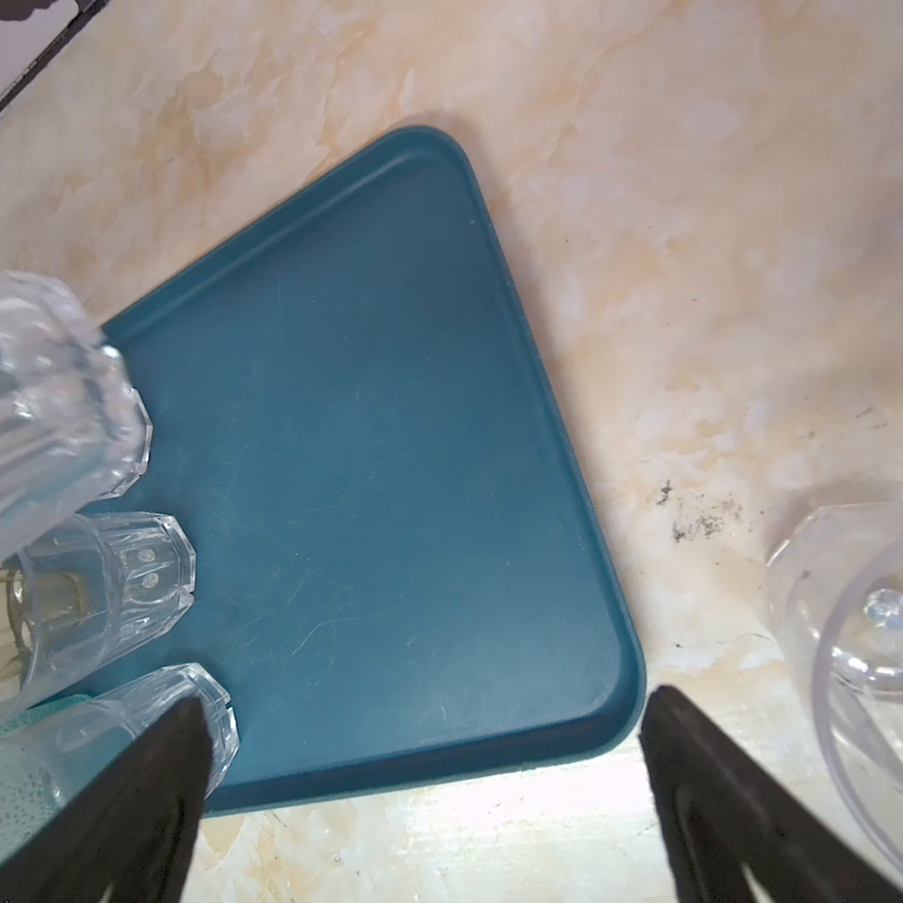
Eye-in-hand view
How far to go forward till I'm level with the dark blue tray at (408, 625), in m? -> Something like 0.118 metres.
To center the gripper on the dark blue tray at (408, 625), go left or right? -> The dark blue tray at (408, 625)? left.
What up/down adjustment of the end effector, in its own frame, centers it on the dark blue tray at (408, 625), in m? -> You'd move 0.097 metres down.
